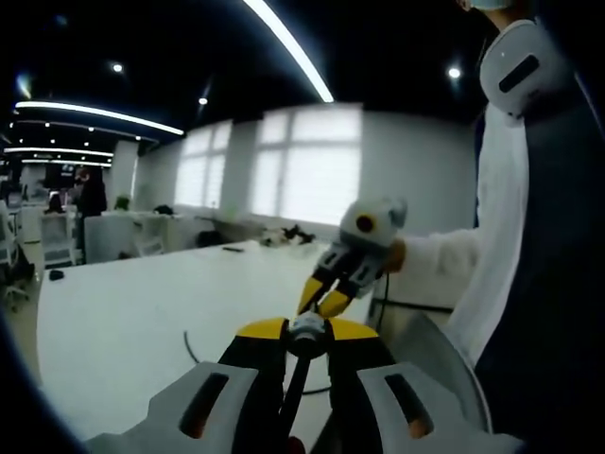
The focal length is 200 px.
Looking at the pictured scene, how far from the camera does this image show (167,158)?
396.3 centimetres

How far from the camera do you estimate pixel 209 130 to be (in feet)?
11.166

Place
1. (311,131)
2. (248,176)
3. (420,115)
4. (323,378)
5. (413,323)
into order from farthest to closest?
(248,176) > (311,131) > (420,115) > (323,378) > (413,323)

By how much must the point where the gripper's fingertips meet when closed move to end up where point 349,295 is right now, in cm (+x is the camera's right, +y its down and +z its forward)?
(4.7, 2.0, 10.3)

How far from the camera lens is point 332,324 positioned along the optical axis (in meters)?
0.099

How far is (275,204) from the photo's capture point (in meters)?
2.898

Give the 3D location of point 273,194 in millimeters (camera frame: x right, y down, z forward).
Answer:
(-469, -496, 2902)

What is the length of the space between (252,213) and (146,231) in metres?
1.651

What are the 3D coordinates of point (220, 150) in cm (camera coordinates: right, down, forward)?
(-157.1, -143.0, 328.3)

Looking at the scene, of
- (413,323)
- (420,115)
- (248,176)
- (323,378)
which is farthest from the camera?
(248,176)

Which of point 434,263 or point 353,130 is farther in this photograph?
point 353,130

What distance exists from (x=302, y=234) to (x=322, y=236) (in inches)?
27.59

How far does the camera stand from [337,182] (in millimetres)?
2556

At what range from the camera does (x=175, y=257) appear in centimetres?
102.7

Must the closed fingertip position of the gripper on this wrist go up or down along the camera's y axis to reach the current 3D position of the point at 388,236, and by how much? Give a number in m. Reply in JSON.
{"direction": "up", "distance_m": 0.047}

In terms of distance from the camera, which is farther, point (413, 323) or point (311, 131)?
point (311, 131)

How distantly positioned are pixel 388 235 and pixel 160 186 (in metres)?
5.543

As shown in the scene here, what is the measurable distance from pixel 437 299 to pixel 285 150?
3.001m

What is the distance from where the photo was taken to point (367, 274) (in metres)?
0.241

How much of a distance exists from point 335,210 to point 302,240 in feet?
2.742

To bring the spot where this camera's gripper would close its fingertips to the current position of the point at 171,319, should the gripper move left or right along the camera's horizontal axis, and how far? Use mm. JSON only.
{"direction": "left", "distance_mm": 413}

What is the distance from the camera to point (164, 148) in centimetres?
402.5

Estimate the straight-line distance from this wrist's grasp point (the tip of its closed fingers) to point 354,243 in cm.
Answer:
17.4

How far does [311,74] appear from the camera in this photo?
171.3 cm

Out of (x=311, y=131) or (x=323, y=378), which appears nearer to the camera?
(x=323, y=378)

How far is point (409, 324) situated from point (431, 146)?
2584 millimetres

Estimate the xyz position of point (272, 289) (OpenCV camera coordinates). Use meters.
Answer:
(-0.145, 0.274, 0.849)
